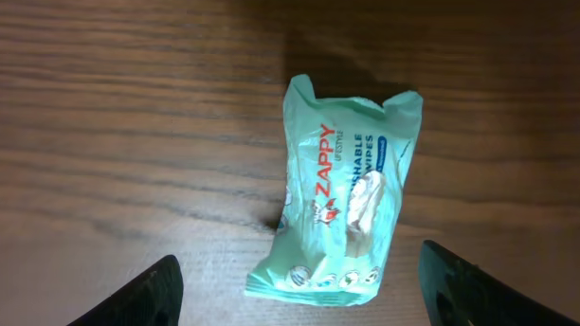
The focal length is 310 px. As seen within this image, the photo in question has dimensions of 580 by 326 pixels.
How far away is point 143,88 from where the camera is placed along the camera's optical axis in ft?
0.533

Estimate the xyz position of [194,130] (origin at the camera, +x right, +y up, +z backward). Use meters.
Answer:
(-0.052, 0.018, -0.169)

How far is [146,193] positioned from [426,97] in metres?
0.169

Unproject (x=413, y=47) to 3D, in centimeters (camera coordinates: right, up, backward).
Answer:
(6.8, 6.3, -16.8)

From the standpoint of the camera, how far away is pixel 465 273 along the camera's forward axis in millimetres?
72

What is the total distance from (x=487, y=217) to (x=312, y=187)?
0.129m

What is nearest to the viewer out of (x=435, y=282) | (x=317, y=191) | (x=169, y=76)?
(x=435, y=282)

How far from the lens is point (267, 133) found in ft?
0.565

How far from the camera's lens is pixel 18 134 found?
163 millimetres

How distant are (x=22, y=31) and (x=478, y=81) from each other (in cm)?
24.4

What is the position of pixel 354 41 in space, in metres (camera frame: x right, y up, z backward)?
(0.035, 0.066, -0.165)

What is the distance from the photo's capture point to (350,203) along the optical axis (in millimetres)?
140

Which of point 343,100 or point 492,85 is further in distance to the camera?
point 492,85

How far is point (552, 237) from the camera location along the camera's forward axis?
0.654 ft

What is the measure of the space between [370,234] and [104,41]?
16.5 cm

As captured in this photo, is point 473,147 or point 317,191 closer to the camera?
point 317,191

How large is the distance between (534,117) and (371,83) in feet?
0.337

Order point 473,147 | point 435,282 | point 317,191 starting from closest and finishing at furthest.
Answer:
1. point 435,282
2. point 317,191
3. point 473,147

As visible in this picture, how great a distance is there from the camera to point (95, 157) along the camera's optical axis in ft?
0.551

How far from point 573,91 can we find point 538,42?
0.038m

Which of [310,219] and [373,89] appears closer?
[310,219]

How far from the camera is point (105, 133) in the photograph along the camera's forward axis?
0.166 metres

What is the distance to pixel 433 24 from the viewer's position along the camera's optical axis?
6.55 inches
